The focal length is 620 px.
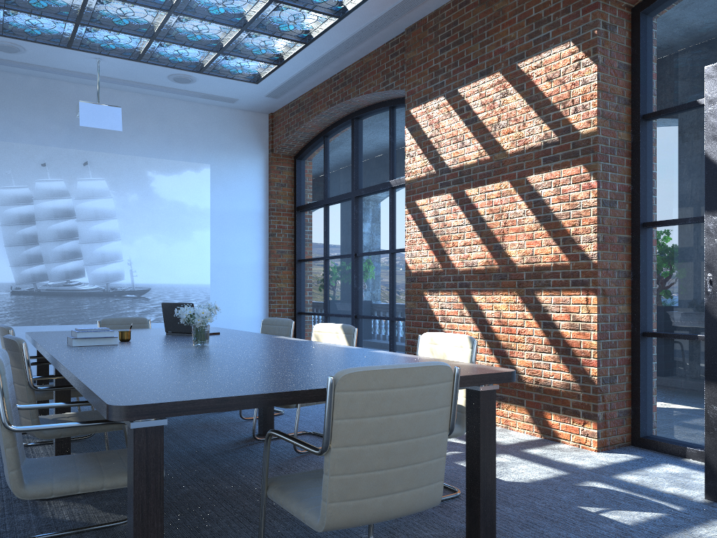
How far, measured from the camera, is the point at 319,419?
5.77 m

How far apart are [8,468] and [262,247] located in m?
7.44

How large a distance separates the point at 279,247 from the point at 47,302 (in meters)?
3.38

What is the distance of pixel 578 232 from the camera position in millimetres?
4707

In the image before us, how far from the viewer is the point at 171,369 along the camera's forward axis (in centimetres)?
293

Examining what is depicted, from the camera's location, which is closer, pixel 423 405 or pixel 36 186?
pixel 423 405

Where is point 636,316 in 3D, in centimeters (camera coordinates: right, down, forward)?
(212, 18, 473)

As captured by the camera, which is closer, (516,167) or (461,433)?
(461,433)

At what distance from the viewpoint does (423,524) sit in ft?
10.3

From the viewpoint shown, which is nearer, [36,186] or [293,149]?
[36,186]

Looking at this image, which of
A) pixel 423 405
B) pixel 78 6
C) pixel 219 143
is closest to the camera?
pixel 423 405

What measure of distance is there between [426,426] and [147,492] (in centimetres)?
99

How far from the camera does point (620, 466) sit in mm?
4202

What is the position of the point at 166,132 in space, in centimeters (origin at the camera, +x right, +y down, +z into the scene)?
(-277, -233, 898)

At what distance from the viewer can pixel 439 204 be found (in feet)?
20.2

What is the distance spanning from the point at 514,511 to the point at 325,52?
5.77 metres

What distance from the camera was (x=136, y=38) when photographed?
22.8 ft

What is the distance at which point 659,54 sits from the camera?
4662 millimetres

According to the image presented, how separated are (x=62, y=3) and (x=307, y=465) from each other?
5.11 meters

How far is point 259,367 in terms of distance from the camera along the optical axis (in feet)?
9.89

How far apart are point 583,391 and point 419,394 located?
2912mm

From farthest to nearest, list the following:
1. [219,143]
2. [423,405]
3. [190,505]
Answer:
[219,143] → [190,505] → [423,405]

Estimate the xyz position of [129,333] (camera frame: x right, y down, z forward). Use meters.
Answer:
(-1.71, 0.30, 4.63)
